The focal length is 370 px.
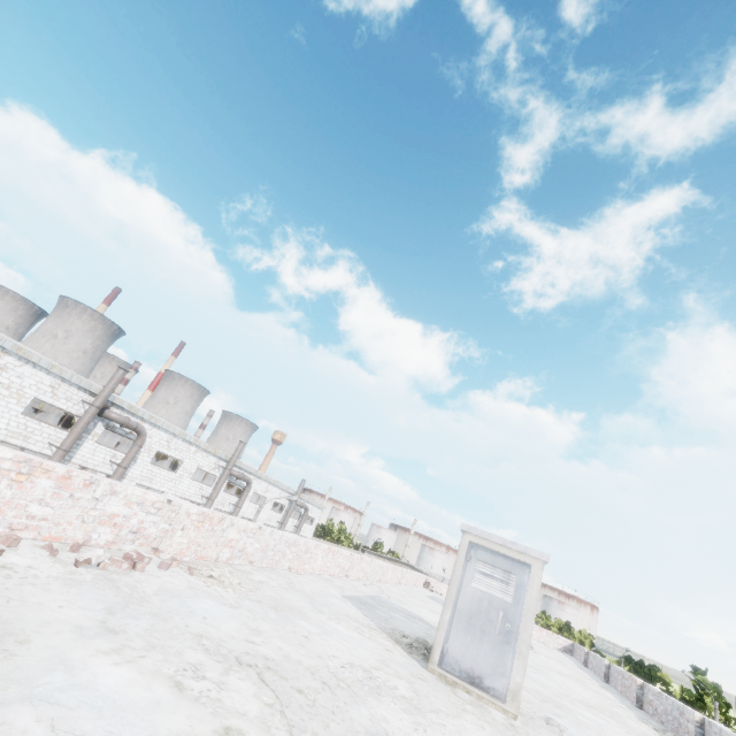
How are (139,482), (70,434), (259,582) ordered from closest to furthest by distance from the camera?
(259,582)
(70,434)
(139,482)

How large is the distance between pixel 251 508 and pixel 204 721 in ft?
131

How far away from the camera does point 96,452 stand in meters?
23.5

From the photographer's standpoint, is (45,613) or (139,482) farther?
(139,482)

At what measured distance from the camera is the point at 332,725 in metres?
3.08

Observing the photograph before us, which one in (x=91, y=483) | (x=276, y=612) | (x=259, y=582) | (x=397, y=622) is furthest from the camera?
(x=397, y=622)

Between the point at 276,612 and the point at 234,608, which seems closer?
the point at 234,608

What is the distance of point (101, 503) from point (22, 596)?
1.97 m

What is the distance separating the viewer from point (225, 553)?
717 centimetres

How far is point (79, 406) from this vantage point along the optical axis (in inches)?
874

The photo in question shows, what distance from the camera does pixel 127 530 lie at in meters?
5.21

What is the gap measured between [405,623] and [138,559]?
6900 mm

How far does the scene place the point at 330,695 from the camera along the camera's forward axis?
11.8 ft

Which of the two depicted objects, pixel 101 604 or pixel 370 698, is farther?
pixel 370 698

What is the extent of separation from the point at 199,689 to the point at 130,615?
116 cm

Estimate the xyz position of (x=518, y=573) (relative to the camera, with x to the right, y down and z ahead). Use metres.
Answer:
(2.53, 3.47, 6.21)

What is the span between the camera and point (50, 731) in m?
1.86

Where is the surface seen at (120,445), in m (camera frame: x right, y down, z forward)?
(-29.36, 9.20, 43.59)

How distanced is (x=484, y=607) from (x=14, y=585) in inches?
242

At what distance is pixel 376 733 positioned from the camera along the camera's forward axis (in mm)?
3266

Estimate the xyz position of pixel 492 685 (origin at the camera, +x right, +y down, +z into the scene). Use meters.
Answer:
(1.90, 4.83, 5.59)

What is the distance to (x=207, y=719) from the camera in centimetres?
247

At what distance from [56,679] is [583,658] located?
26.5m
